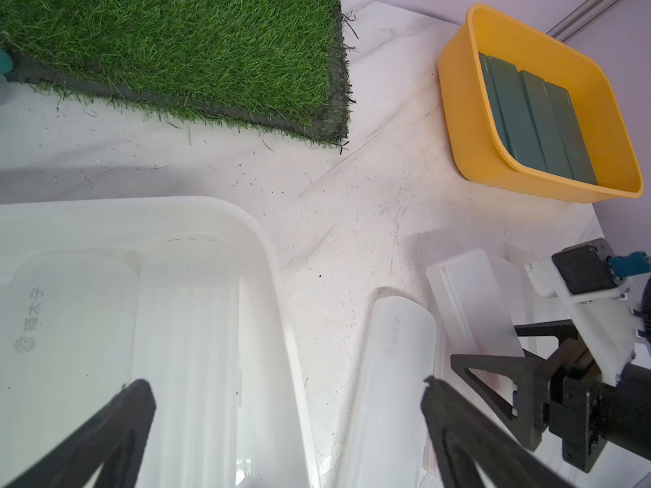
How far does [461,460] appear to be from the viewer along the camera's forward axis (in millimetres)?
88

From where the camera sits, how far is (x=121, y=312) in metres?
0.181

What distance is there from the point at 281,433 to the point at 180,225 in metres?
0.165

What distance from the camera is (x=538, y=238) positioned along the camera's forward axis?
0.473m

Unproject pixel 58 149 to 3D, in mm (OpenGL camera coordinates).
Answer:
(-224, 74, -203)

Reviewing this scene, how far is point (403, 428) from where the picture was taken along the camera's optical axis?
0.289 metres

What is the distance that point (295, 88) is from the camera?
300 millimetres

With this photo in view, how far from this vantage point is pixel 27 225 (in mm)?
145

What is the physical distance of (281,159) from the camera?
0.973 ft

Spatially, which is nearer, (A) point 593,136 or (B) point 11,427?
(B) point 11,427

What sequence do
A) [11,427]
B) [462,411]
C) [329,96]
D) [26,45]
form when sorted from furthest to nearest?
[329,96] → [26,45] → [11,427] → [462,411]

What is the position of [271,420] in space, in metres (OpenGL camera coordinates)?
(-0.043, -0.129, -0.212)

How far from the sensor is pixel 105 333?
6.83 inches

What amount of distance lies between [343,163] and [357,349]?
7.78 inches

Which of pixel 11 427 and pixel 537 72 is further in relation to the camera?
pixel 537 72

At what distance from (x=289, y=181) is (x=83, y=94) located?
20.1 centimetres

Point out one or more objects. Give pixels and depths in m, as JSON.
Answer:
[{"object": "white storage box", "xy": [267, 253], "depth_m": 0.192}]

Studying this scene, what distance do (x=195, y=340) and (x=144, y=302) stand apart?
0.151ft
